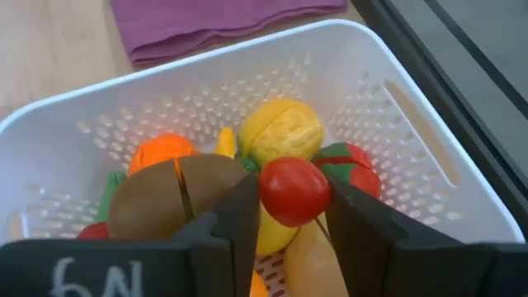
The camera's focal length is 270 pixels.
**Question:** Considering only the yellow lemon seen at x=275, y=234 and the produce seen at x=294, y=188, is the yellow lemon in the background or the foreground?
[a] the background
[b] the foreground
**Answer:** [a] the background

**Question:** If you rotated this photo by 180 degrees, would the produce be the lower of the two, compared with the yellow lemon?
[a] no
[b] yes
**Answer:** [b] yes

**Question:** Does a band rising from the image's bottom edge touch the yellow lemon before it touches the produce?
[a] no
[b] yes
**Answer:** [b] yes

